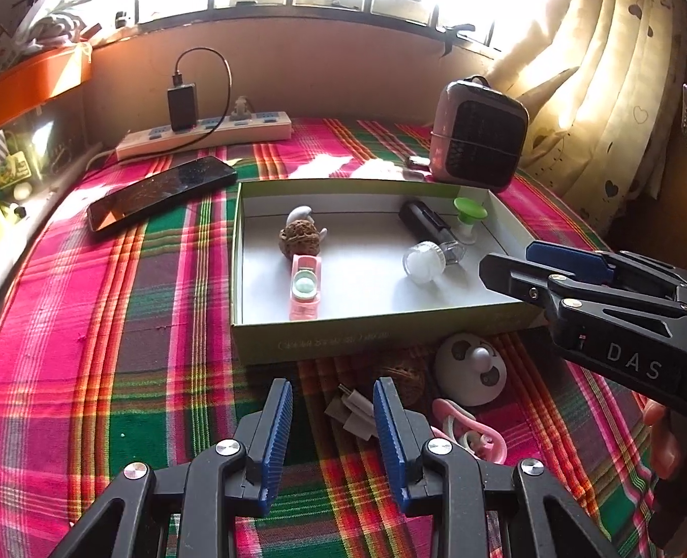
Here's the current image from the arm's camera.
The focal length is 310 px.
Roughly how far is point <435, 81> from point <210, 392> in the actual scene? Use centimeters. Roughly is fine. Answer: 65 centimeters.
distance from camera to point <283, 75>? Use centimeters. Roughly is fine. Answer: 47 centimeters.
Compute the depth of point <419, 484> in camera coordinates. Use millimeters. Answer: 65 millimeters.
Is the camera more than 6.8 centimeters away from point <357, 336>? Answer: Yep.
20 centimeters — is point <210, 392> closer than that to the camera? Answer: Yep.
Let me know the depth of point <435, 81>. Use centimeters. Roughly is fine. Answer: 53 centimeters.
